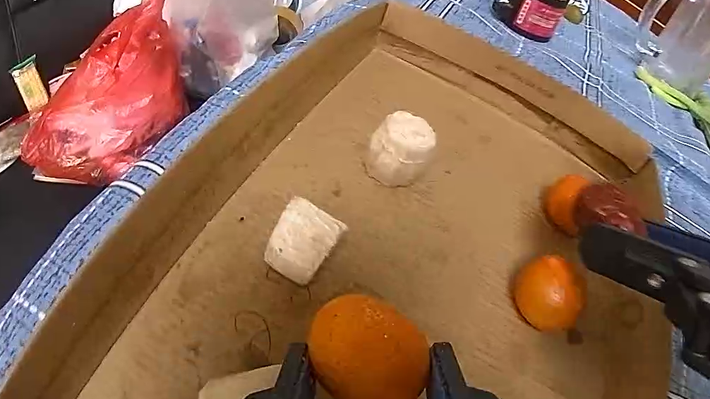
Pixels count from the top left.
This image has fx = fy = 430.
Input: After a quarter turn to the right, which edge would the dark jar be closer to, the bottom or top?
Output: Bottom.
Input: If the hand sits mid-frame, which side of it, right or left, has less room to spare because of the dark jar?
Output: Right.
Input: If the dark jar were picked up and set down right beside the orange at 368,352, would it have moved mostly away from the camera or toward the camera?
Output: Toward the camera.
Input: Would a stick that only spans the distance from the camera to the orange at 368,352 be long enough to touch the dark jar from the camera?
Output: No.
